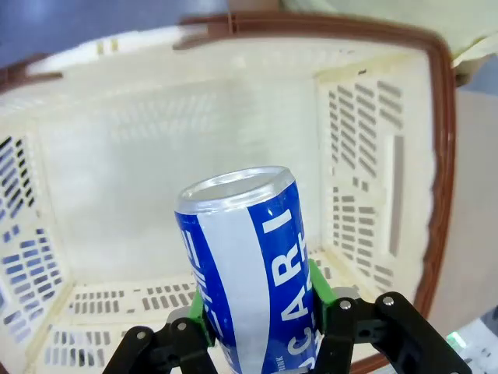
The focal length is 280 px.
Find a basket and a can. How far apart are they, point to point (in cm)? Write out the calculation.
Basket: at (137, 116), depth ≈ 29.6 cm
Can: at (239, 218), depth ≈ 9.4 cm
Offset in the image plane ≈ 15.5 cm
Depth offset = 29.6 - 9.4 = 20.2 cm
Distance = √(offset in the image plane² + depth offset²) = √(15.5² + 20.2²) = 25.5 cm
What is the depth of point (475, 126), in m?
0.38
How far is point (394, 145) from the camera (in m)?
0.20
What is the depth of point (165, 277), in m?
0.35
